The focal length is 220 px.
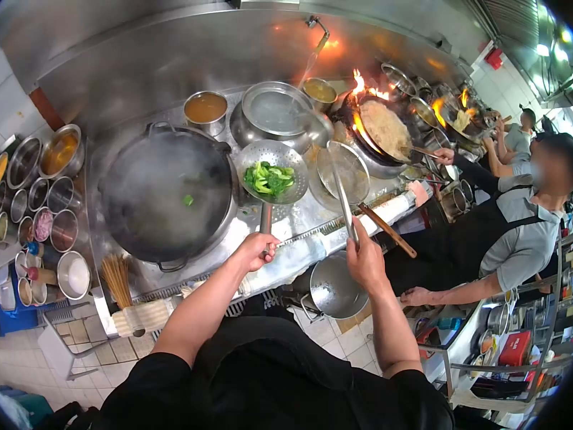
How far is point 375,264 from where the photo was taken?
44.7 cm

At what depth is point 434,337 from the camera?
100.1 centimetres

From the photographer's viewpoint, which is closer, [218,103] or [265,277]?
[265,277]

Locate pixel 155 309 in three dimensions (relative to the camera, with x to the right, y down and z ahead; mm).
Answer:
(-420, 315, 583)

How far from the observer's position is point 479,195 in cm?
116.1

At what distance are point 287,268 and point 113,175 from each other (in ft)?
2.09

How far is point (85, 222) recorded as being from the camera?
597mm

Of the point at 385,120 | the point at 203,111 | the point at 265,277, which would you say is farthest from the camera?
the point at 385,120

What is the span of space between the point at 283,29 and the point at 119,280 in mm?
1433

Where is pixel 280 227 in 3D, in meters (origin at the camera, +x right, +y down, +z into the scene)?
(-0.022, 0.049, 0.845)

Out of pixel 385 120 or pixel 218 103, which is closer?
pixel 218 103

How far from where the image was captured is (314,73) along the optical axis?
3.755 feet

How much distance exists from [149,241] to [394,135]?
3.782 feet

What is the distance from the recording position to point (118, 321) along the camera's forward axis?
1.742ft

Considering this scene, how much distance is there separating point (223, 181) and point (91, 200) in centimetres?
59.9

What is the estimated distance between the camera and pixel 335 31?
104.7 cm

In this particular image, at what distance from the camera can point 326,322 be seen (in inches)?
57.35

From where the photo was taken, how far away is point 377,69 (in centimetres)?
120.0

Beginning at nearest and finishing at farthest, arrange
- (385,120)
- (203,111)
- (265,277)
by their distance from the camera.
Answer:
(265,277) < (203,111) < (385,120)

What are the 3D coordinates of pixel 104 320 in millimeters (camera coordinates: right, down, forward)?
(-625, 386, 508)

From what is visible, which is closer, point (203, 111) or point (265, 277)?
point (265, 277)

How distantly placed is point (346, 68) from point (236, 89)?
767 mm

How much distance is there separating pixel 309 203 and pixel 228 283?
55.3 centimetres
